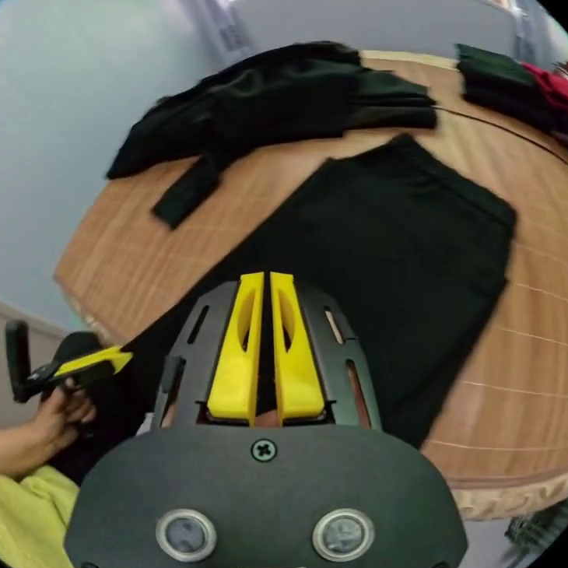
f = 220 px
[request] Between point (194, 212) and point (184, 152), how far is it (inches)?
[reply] Around 12.8 inches.
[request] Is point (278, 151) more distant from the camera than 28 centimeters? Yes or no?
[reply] yes
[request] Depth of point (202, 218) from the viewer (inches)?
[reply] That's 18.5 inches.
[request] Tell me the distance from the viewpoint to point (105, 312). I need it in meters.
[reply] About 0.435 meters from the camera.
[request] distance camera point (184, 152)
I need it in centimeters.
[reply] Somewhere near 61.3 centimeters.
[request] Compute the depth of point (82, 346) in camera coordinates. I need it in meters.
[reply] 0.371 meters or so.
